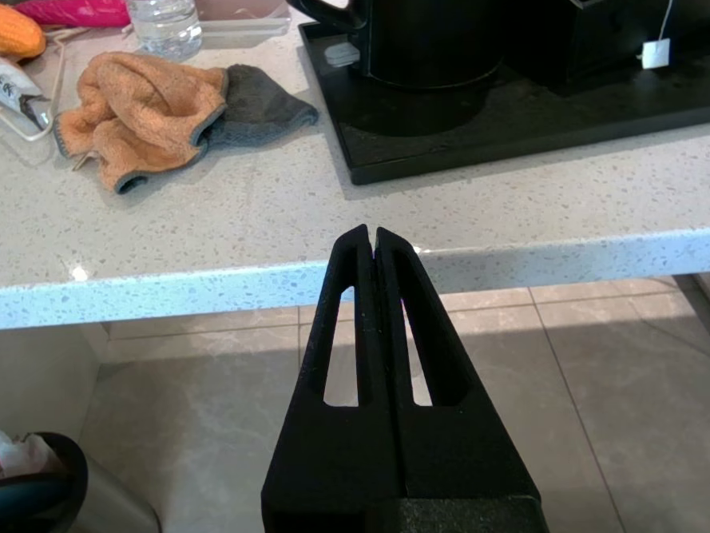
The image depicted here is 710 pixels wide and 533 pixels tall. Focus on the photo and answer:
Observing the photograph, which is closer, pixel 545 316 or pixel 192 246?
pixel 192 246

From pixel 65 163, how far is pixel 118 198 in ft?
0.236

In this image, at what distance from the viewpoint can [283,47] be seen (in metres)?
0.516

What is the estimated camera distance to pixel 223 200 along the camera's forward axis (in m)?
0.358

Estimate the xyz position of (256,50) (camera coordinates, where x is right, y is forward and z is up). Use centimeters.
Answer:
(-9.8, 51.4, 21.4)

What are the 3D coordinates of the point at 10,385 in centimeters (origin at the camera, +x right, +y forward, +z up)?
(-62.6, 90.8, -21.6)

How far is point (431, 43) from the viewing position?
41.4cm

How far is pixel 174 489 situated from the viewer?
1.060m

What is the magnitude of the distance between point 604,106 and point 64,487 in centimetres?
84.2

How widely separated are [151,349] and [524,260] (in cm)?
115.2

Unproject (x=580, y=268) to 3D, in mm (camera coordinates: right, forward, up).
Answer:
(143, 339, -2)

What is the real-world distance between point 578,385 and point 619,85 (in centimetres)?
89.6

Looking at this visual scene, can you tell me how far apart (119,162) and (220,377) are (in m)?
0.946

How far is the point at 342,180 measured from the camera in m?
0.366

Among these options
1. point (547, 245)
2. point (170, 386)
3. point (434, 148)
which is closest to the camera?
point (547, 245)

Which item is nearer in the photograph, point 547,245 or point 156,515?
point 547,245

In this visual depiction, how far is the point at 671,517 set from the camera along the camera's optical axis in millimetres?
994

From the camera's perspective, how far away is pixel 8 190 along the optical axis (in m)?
0.375

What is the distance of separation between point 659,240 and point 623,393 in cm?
96.4

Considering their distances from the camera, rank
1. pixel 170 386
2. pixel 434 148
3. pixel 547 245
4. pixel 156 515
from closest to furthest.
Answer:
pixel 547 245 < pixel 434 148 < pixel 156 515 < pixel 170 386

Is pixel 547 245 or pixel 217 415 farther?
pixel 217 415

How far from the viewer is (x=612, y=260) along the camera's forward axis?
33.6 cm

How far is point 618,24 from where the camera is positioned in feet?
1.348
